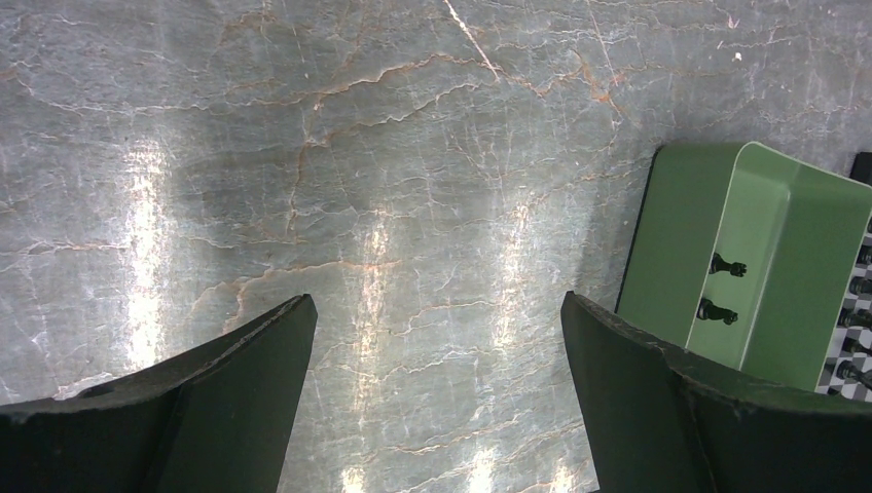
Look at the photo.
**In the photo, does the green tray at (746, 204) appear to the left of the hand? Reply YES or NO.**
NO

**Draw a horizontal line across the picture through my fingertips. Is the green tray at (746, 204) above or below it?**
Above

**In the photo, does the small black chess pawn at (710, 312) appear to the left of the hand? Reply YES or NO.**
NO

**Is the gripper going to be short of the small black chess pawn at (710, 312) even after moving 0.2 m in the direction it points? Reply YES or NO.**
NO

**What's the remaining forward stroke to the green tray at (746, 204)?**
Approx. 178 mm

